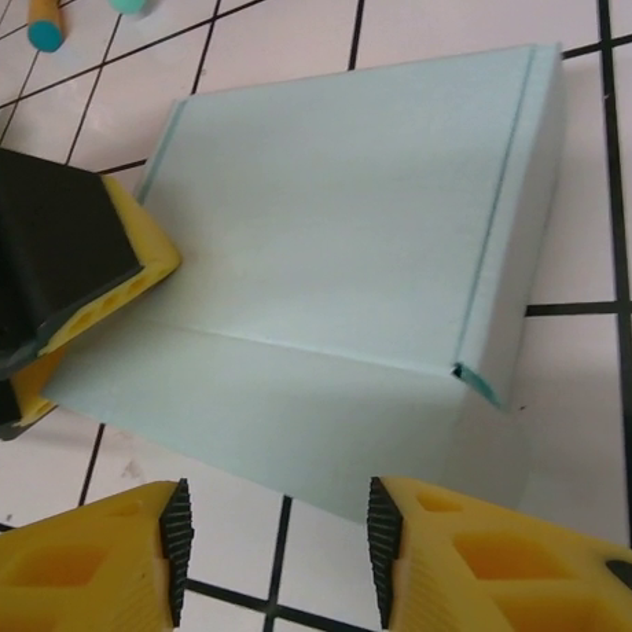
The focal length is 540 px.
Operator: How far do I shift left or right to line up with the pale blue paper box @ (351, 206)? A rough figure will do.
Robot: Right 23 mm.
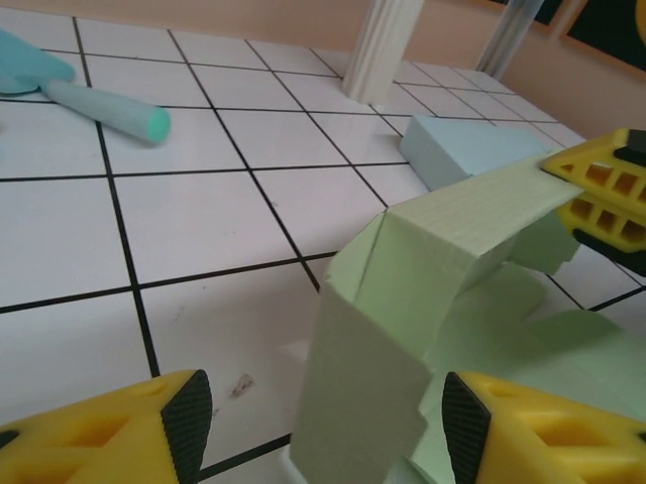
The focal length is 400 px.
Operator: How far do I shift left or right to line up with the closed light blue rectangular box @ (463, 146)? A rough figure will do.
Robot: Right 127 mm.
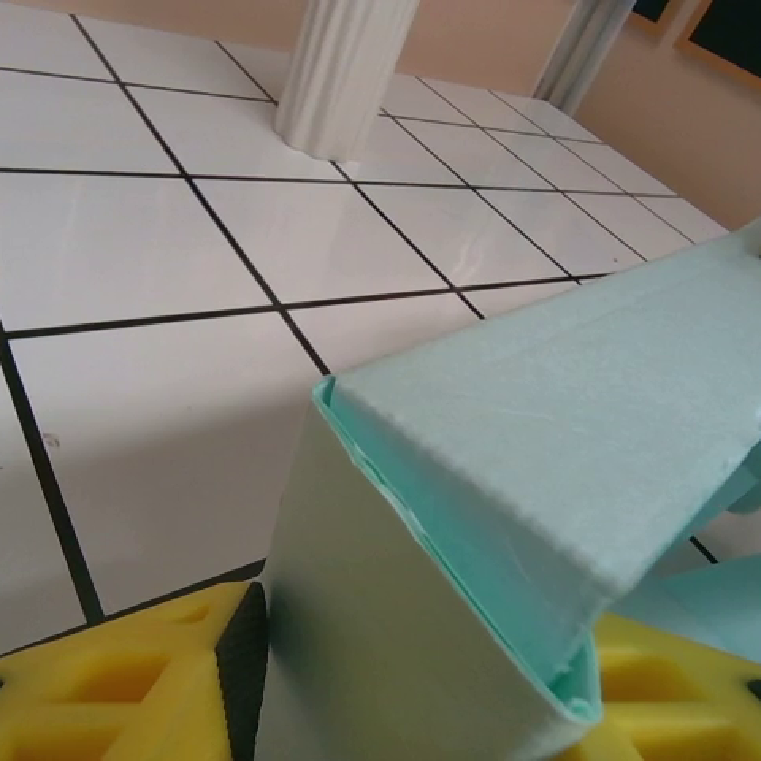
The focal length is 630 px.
Operator: How far do I shift left or right to line up with the vase @ (343, 72)? A rough figure will do.
Robot: Left 14 mm.
